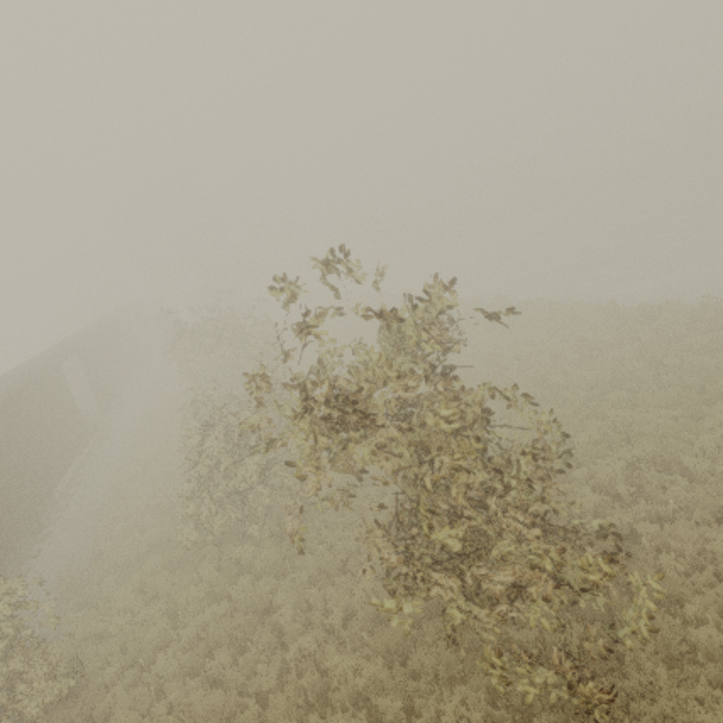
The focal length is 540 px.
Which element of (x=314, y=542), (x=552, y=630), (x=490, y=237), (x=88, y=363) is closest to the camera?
(x=552, y=630)

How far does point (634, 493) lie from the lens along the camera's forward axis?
12545 mm

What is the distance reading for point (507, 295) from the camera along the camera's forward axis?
105 ft

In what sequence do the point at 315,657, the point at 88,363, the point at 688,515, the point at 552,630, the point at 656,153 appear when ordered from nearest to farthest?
1. the point at 552,630
2. the point at 315,657
3. the point at 688,515
4. the point at 88,363
5. the point at 656,153

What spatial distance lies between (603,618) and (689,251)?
26.2 metres

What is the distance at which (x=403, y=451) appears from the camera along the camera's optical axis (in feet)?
22.6

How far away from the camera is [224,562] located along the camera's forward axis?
13586 mm

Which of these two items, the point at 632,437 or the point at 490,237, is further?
the point at 490,237

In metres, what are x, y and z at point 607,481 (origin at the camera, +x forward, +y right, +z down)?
(12.37, 5.03, 2.44)

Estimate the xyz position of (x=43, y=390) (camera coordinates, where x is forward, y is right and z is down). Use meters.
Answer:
(19.40, -12.14, 1.08)

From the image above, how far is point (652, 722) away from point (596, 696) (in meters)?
1.56

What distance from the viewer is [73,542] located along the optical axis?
54.8 feet

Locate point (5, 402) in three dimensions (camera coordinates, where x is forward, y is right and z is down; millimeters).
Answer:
(16254, -11426, 1295)

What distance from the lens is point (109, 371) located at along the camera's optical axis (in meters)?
29.1

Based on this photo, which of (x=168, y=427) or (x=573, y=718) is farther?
(x=168, y=427)

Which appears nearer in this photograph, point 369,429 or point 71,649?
point 369,429

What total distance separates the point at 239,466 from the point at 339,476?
11.1 feet

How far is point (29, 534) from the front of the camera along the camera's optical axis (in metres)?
16.4

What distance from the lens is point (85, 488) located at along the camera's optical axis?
2059cm

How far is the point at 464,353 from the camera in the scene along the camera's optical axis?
23.2 m
